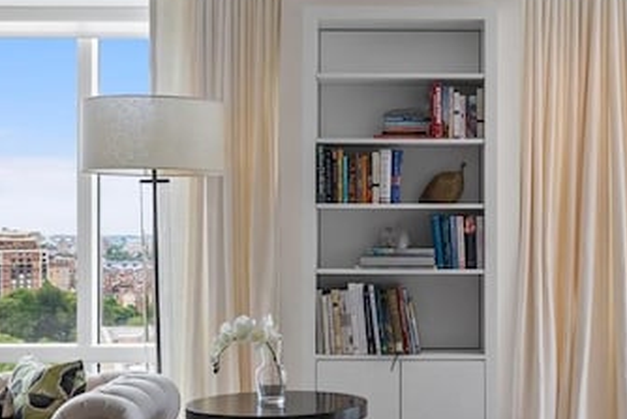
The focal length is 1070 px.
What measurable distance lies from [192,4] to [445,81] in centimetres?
120

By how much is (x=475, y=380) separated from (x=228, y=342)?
123 centimetres

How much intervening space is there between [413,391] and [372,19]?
5.35 feet

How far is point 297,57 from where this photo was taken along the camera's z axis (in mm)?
4796

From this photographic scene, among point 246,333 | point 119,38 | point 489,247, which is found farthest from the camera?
point 119,38

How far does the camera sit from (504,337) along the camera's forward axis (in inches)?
188

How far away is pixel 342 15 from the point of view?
468cm

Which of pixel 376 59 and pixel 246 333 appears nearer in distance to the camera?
pixel 246 333

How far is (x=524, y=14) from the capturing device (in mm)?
4859

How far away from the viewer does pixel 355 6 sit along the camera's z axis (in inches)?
186

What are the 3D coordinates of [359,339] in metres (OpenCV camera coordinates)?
(0.20, 0.56, 4.64)

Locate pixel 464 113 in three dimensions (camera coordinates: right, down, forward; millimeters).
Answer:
(670, -425, 4724)

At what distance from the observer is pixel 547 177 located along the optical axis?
481cm

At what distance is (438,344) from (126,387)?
164 cm

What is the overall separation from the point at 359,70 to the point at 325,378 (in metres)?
1.40

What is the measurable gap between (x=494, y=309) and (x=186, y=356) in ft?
4.60

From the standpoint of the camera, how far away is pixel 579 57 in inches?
190

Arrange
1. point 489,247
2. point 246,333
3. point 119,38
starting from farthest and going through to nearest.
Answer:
point 119,38
point 489,247
point 246,333

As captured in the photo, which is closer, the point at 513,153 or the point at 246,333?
the point at 246,333

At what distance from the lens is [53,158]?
5.49 metres

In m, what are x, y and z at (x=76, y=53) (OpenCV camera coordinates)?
(-1.17, -0.77, 5.47)

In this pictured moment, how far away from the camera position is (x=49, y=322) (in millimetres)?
5416
